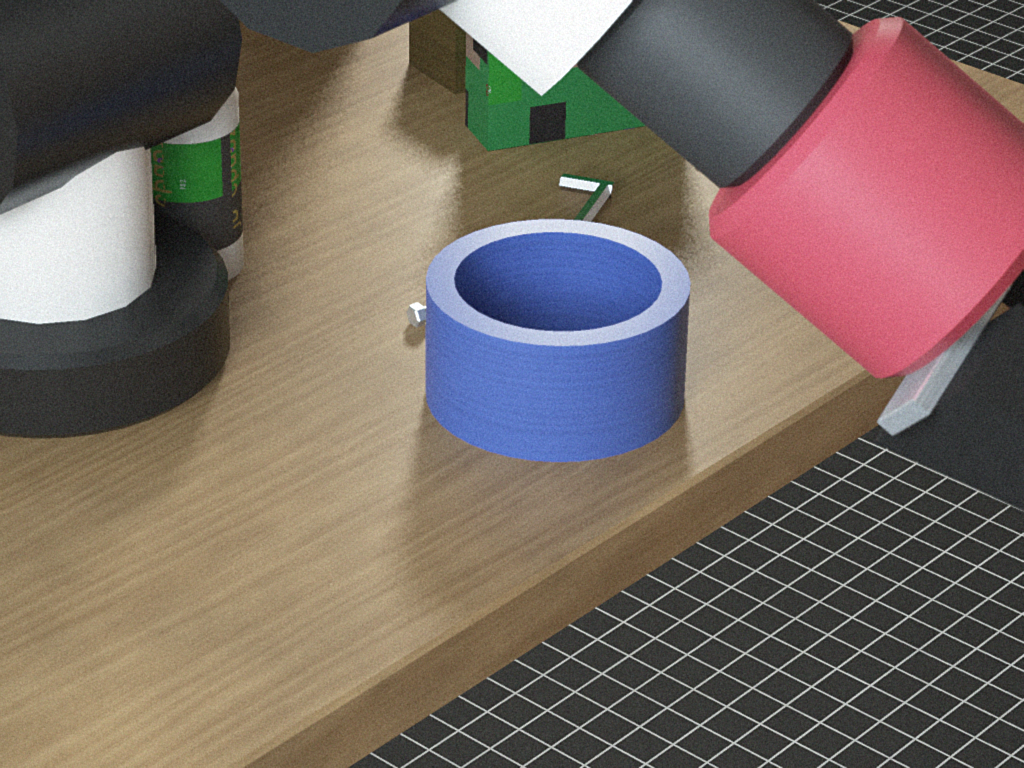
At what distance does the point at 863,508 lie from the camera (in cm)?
217.7

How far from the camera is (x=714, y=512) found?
3.605 feet

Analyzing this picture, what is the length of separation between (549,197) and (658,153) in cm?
6.4

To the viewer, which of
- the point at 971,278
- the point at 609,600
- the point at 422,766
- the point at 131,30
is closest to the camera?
the point at 971,278

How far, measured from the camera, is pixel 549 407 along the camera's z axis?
1.078 metres

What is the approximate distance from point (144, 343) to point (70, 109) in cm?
9.7

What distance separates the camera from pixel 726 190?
0.787 metres

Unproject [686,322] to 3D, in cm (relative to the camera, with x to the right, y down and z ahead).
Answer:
(6.3, -2.2, 110.3)

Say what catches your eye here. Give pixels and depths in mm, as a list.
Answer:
- hex key [588, 188]: 1269 mm

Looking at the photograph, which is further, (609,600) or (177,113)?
(609,600)

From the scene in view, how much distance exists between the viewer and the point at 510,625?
1.023 m

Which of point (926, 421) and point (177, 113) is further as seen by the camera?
point (177, 113)

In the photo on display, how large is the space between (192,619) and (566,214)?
321mm

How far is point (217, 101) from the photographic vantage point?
1105mm

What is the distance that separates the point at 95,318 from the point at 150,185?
5.4 centimetres

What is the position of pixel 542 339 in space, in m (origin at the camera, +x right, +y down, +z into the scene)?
(0.011, -0.016, 1.069)

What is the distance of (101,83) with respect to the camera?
3.433 ft

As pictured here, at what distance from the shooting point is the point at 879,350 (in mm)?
766
